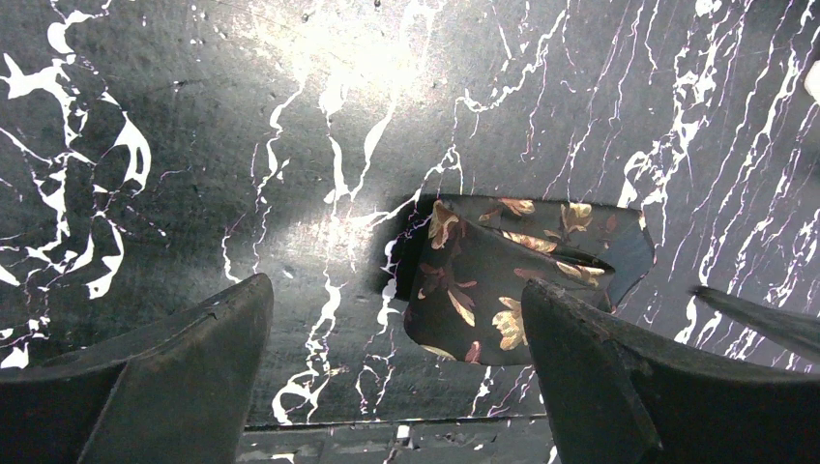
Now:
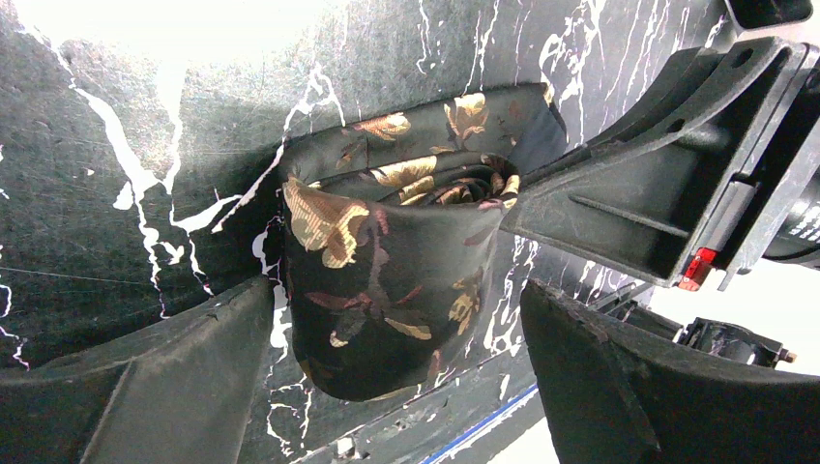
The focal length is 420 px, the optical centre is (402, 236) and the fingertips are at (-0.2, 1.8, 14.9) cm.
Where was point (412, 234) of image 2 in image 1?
[478, 243]
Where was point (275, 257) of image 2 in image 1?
[396, 259]
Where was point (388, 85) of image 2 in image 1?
[497, 165]
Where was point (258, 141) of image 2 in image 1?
[407, 182]
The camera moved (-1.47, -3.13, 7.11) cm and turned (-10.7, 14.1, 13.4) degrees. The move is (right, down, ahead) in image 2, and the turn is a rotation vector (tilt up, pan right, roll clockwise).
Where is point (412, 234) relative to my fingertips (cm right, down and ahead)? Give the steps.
In image 1: (478, 243)
Lens distortion: small
Without the rotation = (478, 243) rotated by (10.7, -14.1, -13.4) degrees = (365, 159)
Disparity in y = 159 - 234 = -75 px
Pixels from centre = 159 - 236 = -77 px
Depth = (focal length * move down - pixels from centre * move ahead) / disparity = (420 * (-3.13) - (-77) * 7.11) / (-75) = (-1314.6 - (-547.47)) / (-75) = -767.13 / (-75) = 10.2 cm
Right of the camera = (x - centre x) * depth / focal length = (412 - 402) * 10.2 / 420 = 0.2 cm
Down from the camera = (y - centre y) * depth / focal length = (234 - 236) * 10.2 / 420 = 0.0 cm
Offset = (right, down, depth) - fingertips = (0.2, 0.0, 10.2) - (-0.2, 1.8, 14.9) = (0.4, -1.8, -4.7) cm
If I closed now, would that point be between the fingertips? no
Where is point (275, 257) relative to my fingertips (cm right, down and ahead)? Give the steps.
In image 1: (396, 259)
Lens distortion: small
Without the rotation = (396, 259) rotated by (10.7, -14.1, -13.4) degrees = (287, 193)
Disparity in y = 193 - 257 = -64 px
Pixels from centre = 193 - 236 = -43 px
Depth = (focal length * move down - pixels from centre * move ahead) / disparity = (420 * (-3.13) - (-43) * 7.11) / (-64) = (-1314.6 - (-305.73)) / (-64) = -1008.87 / (-64) = 15.8 cm
Right of the camera = (x - centre x) * depth / focal length = (275 - 402) * 15.8 / 420 = -4.8 cm
Down from the camera = (y - centre y) * depth / focal length = (257 - 236) * 15.8 / 420 = 0.8 cm
Offset = (right, down, depth) - fingertips = (-4.8, 0.8, 15.8) - (-0.2, 1.8, 14.9) = (-4.6, -1.0, 0.9) cm
If I closed now, would that point be between the fingertips? maybe
